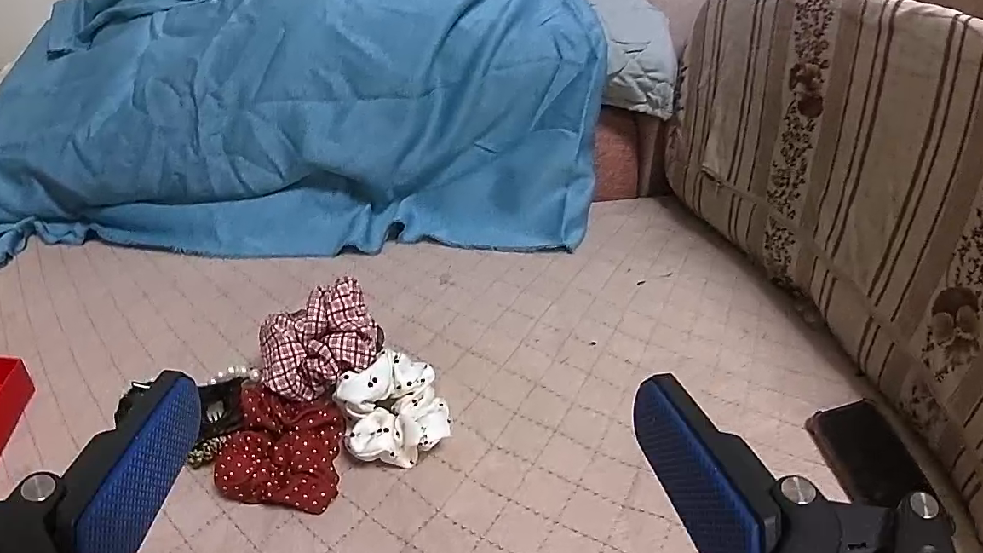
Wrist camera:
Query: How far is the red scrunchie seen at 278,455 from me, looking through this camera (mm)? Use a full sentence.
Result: The scene depth at the red scrunchie seen at 278,455 is 308 millimeters.
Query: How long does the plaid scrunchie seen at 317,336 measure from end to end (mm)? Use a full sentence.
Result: A ruler laid along the plaid scrunchie seen at 317,336 would read about 93 millimeters.
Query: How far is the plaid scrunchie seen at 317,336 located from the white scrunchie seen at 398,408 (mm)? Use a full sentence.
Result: The 3D distance between the plaid scrunchie seen at 317,336 and the white scrunchie seen at 398,408 comes to 75 millimeters.
